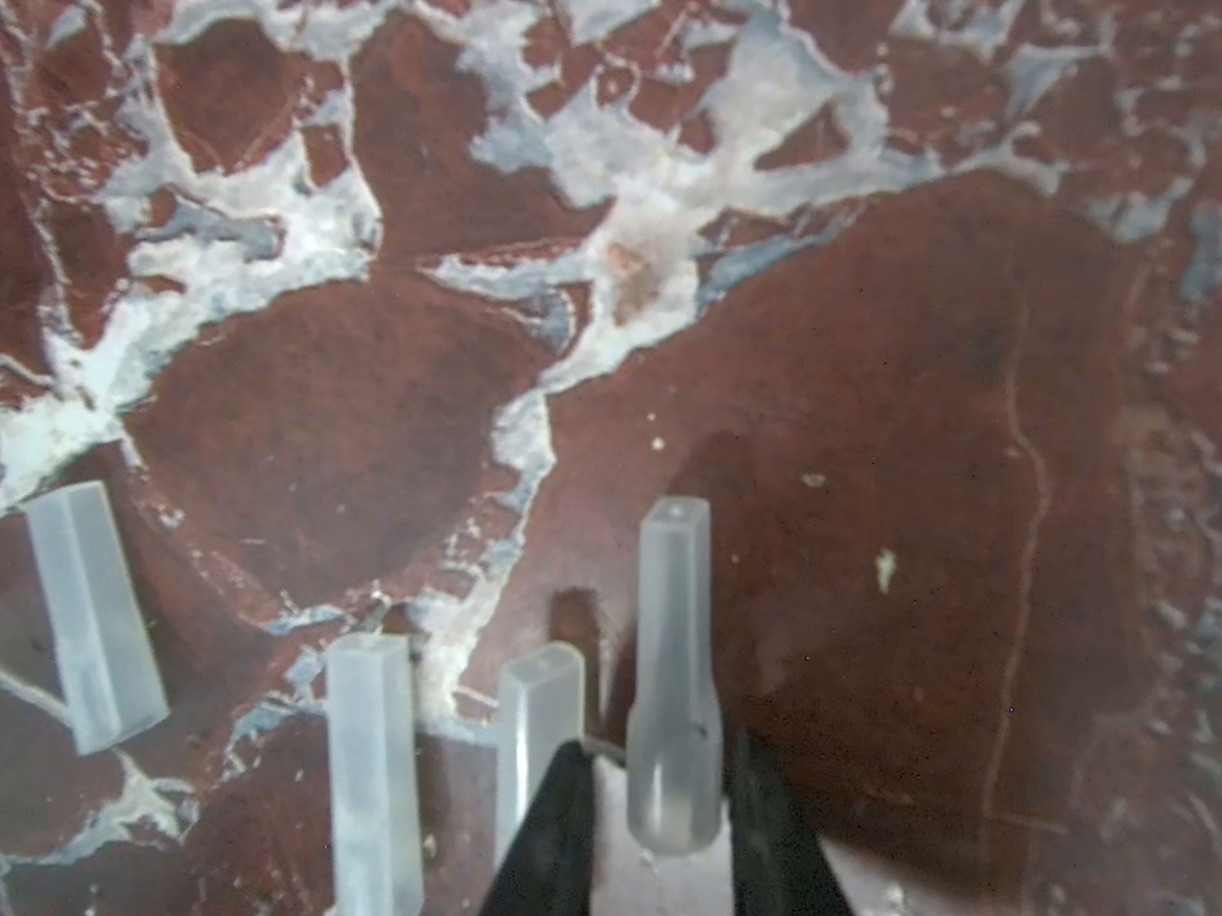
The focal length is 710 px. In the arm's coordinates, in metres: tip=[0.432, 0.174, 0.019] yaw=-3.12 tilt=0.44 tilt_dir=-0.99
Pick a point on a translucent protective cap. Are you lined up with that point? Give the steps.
Translucent protective cap: pixel (675, 628)
Where the gripper would land: (660, 777)
Error right in the image ≈ 0.002 m
Error up in the image ≈ 0.022 m
Image right, in the arm's axes = (cos(yaw), sin(yaw)) = (cos(-3.12), sin(-3.12)) = (-1.000, -0.022)
Image up, in the arm's axes = (-sin(yaw), cos(yaw)) = (0.022, -1.000)
Move = error right × image right + error up × image up = 0.002 × (-1.000, -0.022) + 0.022 × (0.022, -1.000) = (-0.002, -0.022) m
New position = tip + move = (0.432, 0.174) + (-0.002, -0.022) = (0.430, 0.152) m
Distance to move = √((-0.002)² + (-0.022)²) = 0.022 m
Lined up (within 0.02 m)? 0.022 ≥ 0.02, so no
